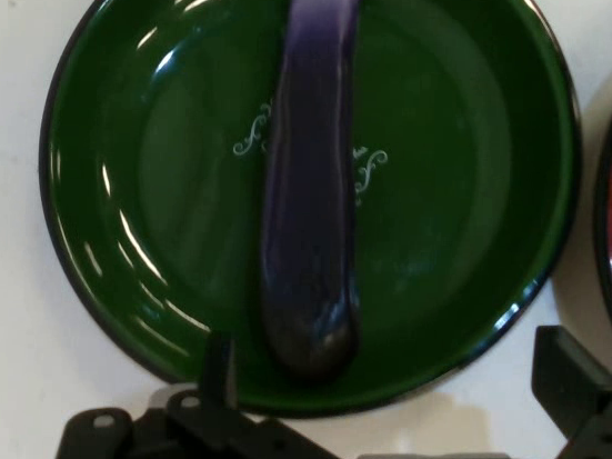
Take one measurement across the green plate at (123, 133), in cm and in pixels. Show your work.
True span ≈ 22.0 cm
Edge pixels: (41, 191), (573, 191)
Span in the image = 573 - 41 = 532 px
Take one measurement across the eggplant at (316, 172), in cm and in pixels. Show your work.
True span ≈ 3.5 cm
Edge pixels: (265, 172), (352, 173)
Span in the image = √((352 - 265)² + (173 - 172)²) = 87 px
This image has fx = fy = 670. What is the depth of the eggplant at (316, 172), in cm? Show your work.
Distance from the camera = focal length · true span / span in the image = 670 · 3.5 / 87 = 27.0 cm
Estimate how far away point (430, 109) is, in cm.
30.3
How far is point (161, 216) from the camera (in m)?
0.31
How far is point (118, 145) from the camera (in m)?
0.32
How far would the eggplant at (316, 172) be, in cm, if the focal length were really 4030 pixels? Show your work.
Distance from the camera = focal length · true span / span in the image = 4030 · 3.5 / 87 = 162.1 cm
